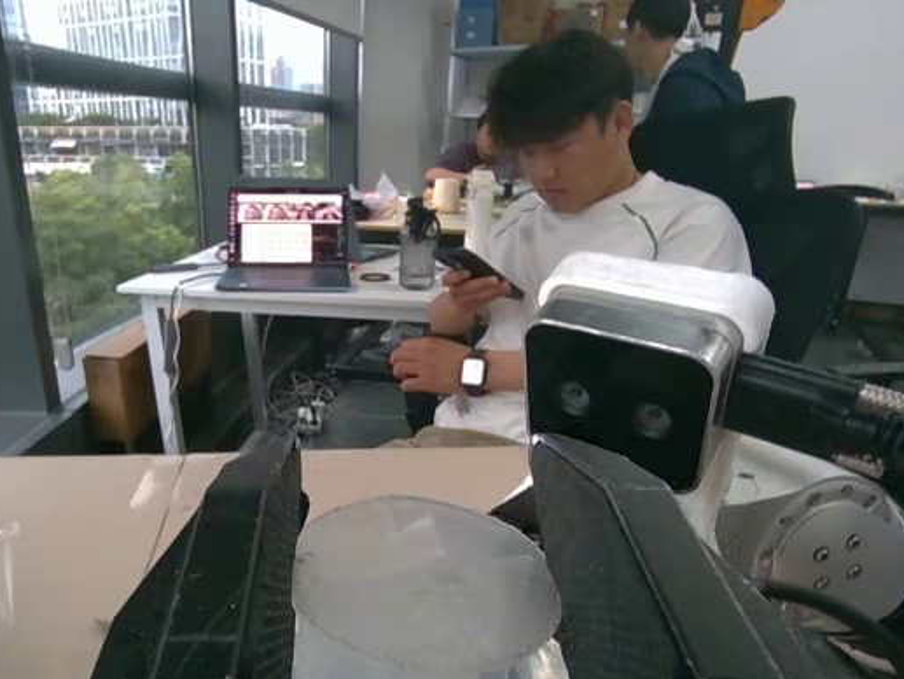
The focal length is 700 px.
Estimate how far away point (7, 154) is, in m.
1.19
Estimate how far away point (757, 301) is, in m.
0.13
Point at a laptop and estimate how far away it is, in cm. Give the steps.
Location: (287, 235)
Opposite edges: (229, 239), (348, 239)
Span in the image = 348 − 229 = 119 px
Real span ≈ 26.0 cm
Depth = focal length × real span ÷ span in the image = 700 × 26.0 ÷ 119 = 152.9 cm
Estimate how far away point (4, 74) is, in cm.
115.1
